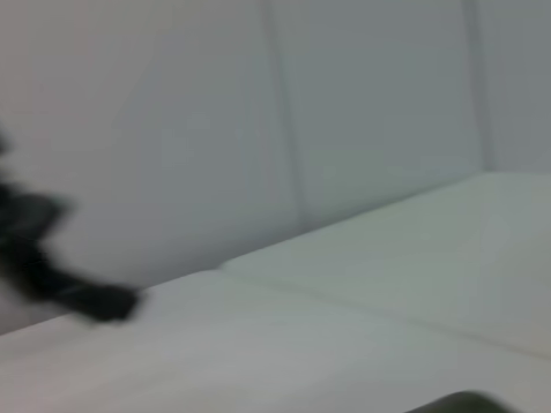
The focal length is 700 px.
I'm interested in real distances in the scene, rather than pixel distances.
<question>Kindly provide the distance between pixel [134, 110] and pixel [243, 55].</question>
<answer>17.7 cm</answer>
<question>Kindly provide the distance between pixel [474, 34] and pixel [459, 140].</question>
<answer>18.5 cm</answer>
<question>Kindly provide the distance between pixel [366, 96] and pixel [281, 133].</question>
<answer>17.1 cm</answer>
